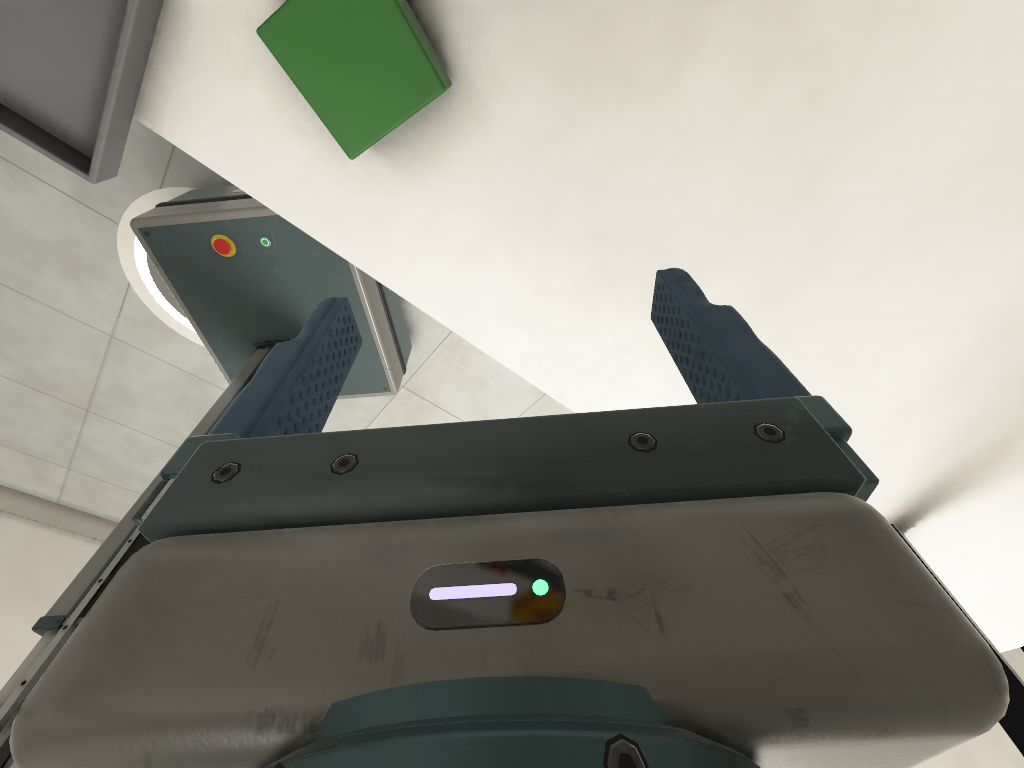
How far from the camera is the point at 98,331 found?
52.45 inches

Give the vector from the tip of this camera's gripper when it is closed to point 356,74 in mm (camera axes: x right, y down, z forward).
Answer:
(-80, -137, 70)

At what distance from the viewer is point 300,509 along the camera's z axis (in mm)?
67

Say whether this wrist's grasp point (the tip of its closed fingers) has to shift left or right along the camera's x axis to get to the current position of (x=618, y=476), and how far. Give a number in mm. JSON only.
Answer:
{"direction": "right", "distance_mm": 20}

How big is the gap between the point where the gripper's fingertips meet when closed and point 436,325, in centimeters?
120.9

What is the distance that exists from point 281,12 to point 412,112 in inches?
2.86

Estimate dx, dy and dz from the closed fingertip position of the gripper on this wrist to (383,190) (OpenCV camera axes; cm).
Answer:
(-8.7, -10.8, 14.3)

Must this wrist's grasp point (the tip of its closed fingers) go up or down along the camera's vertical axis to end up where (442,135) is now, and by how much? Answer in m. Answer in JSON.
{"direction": "up", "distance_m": 0.135}

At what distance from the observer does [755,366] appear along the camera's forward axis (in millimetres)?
104

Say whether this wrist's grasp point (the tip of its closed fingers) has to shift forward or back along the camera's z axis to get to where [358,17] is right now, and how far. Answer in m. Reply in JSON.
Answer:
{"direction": "forward", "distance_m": 0.055}

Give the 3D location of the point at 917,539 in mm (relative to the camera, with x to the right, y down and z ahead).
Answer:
(560, 215, 596)

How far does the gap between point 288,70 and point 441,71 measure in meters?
0.081

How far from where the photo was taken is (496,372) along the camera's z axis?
57.28 inches

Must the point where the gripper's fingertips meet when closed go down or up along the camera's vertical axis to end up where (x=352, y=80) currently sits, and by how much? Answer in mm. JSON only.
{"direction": "up", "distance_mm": 135}

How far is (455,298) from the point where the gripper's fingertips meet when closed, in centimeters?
20.5

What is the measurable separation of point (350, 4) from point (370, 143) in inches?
2.40

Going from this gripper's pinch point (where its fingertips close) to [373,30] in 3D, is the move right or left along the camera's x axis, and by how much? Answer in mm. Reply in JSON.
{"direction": "left", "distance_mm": 67}

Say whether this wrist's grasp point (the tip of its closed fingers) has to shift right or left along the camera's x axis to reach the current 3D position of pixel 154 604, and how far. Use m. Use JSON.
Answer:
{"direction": "left", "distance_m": 0.043}

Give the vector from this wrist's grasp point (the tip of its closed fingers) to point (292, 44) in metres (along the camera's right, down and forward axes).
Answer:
(-0.110, -0.146, 0.061)

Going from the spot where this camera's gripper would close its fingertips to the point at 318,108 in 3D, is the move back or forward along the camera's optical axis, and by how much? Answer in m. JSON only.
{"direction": "forward", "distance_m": 0.079}
